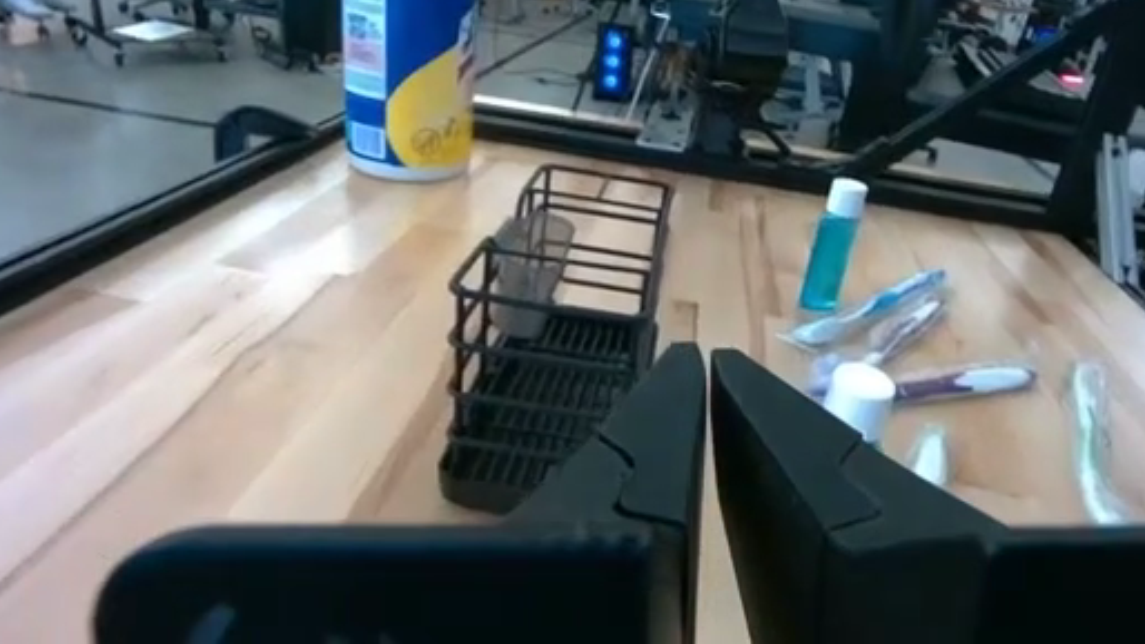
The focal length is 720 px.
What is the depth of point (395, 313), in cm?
45.6
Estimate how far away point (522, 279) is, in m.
0.354
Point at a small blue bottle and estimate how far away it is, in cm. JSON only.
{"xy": [836, 235], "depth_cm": 50.2}
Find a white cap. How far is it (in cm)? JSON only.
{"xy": [865, 388], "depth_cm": 26.6}
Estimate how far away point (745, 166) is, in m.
0.778
